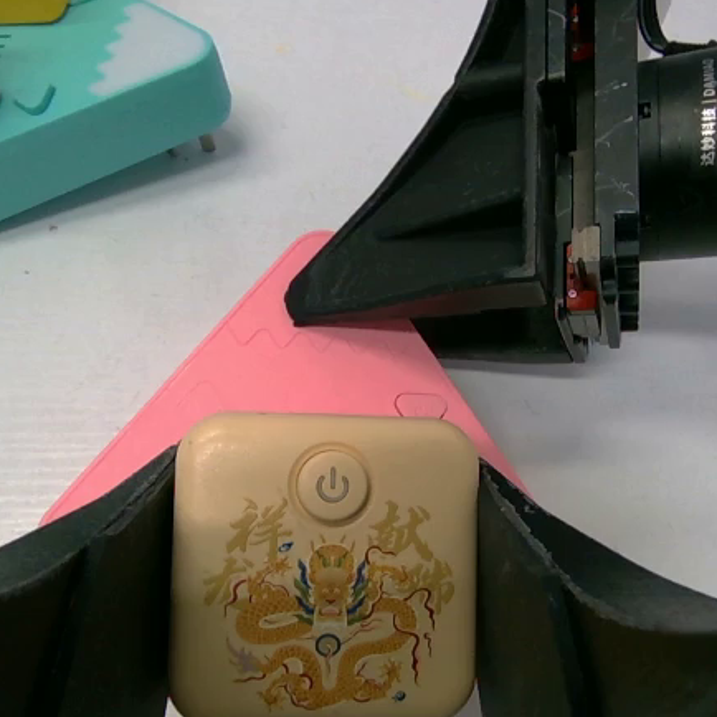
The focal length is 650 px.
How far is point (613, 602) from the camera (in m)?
0.069
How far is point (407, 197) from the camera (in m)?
0.184
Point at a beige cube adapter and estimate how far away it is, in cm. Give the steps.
Location: (322, 597)
Edge pixels: (174, 569), (474, 576)
Size in pixels = √((474 - 174)² + (576 - 569)²) = 300 px
True size ≈ 5.5 cm
Depth = focal length × true size / size in pixels = 650 × 5.5 / 300 = 11.9 cm
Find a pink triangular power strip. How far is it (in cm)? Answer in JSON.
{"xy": [260, 362], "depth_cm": 19.3}
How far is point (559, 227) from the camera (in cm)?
17.1
